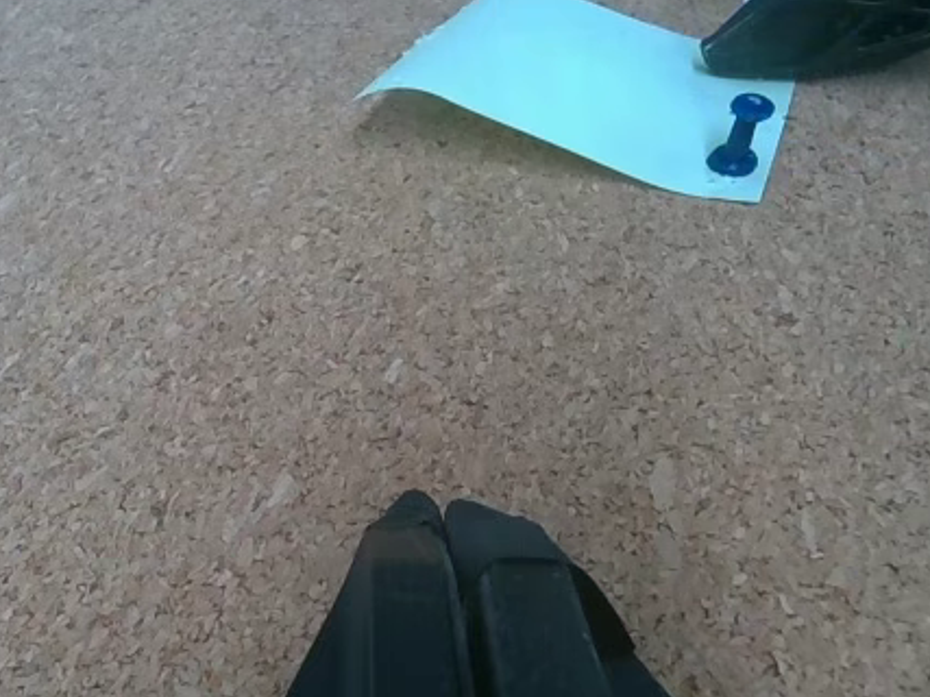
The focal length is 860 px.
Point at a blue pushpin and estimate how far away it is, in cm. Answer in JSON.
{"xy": [735, 160], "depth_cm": 14.4}
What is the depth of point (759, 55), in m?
0.156
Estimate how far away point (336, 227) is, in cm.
14.9
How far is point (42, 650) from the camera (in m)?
0.105
